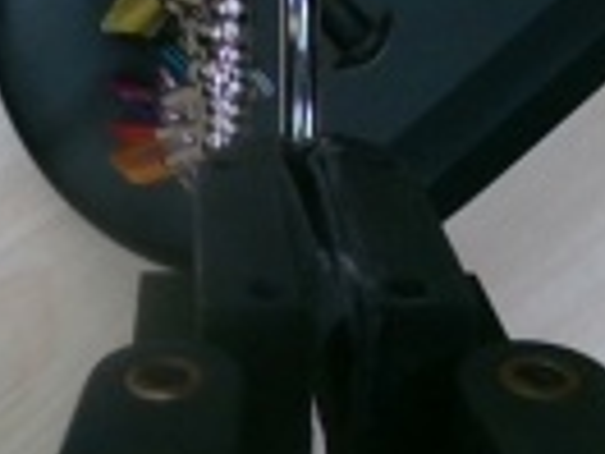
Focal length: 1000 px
Which object, the point at <6, 11> or the point at <401, 332>, has more distance to the camera?
=> The point at <6, 11>.
Pick the farther one: the point at <61, 332> or the point at <355, 199>.
=> The point at <61, 332>.
Seen from the camera, which is farther off, the point at <556, 415> or the point at <171, 190>?
=> The point at <171, 190>.
camera to the point at <598, 286> distance pls
Measure in inches.
=> About 12.7 inches.
What distance is there between the point at <556, 415> and the point at <61, 332> in inches?
=> About 9.2 inches.
